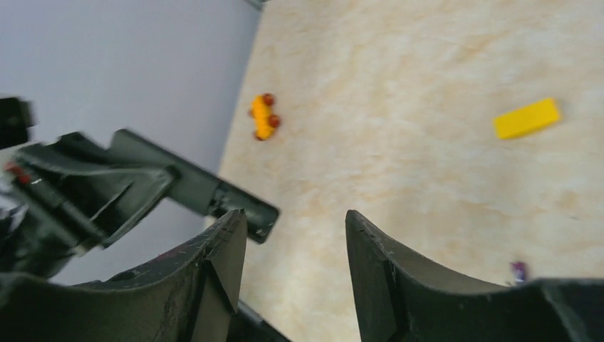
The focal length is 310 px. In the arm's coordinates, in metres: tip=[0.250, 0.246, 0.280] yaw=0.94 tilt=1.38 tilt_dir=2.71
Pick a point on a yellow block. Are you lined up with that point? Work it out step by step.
Yellow block: at (518, 122)
Where the gripper would land if lowered straight down: (481, 266)
Error right in the picture ≈ 0.073 m
Error up in the picture ≈ 0.132 m
Picture right, in the arm's axes = (cos(yaw), sin(yaw)) = (cos(0.94), sin(0.94)) = (0.590, 0.808)
Picture up, in the arm's axes = (-sin(yaw), cos(yaw)) = (-0.808, 0.590)
Move = error right * picture right + error up * picture up = 0.073 * (0.590, 0.808) + 0.132 * (-0.808, 0.590) = (-0.064, 0.137) m
Target = tip + move = (0.250, 0.246) + (-0.064, 0.137) = (0.186, 0.383) m
Distance to move = sqrt((-0.064)^2 + 0.137^2) = 0.151 m
Lined up (within 0.02 m)? 0.151 >= 0.02, so no
